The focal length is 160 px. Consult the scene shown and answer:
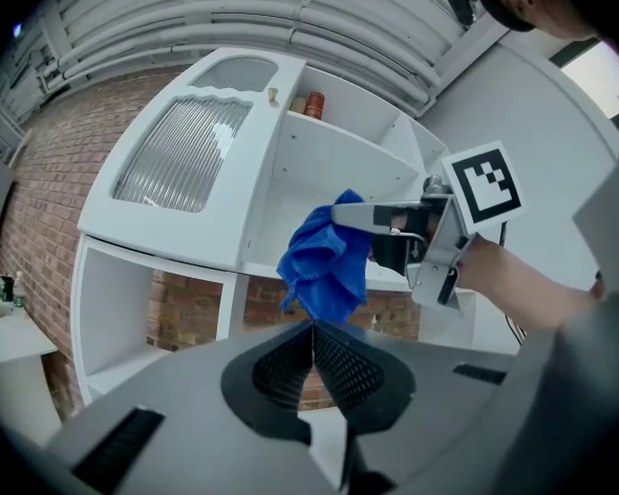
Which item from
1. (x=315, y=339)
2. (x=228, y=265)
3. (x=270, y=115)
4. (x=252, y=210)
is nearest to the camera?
(x=315, y=339)

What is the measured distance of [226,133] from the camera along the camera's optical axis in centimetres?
21.2

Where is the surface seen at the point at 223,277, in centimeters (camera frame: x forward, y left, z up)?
(18.6, 10.8, -3.8)

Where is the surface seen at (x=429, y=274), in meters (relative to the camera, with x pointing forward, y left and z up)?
(0.126, -0.112, -0.026)

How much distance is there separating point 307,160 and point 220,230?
1.077 ft

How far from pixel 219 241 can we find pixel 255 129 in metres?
0.195

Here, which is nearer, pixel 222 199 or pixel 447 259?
pixel 447 259

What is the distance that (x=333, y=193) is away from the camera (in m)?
0.545

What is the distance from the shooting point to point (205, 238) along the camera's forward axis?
0.172 m

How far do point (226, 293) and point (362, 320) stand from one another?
53.7cm

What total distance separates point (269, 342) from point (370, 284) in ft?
0.710

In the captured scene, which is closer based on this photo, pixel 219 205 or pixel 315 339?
pixel 315 339

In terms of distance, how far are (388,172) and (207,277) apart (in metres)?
0.484

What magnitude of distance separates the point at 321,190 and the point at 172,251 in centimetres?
47.7

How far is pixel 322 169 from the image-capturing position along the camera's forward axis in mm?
429

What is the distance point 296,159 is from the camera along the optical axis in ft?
1.323

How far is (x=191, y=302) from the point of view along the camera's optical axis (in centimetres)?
41.0

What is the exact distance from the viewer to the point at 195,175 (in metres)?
0.188

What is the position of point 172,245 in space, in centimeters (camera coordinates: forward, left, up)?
(15.8, 16.6, 0.1)

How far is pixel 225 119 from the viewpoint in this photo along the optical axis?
217 millimetres

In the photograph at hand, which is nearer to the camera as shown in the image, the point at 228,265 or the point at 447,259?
the point at 447,259

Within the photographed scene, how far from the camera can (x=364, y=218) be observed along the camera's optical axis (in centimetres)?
15.7

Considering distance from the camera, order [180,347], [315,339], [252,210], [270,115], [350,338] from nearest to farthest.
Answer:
[350,338] → [315,339] → [252,210] → [270,115] → [180,347]
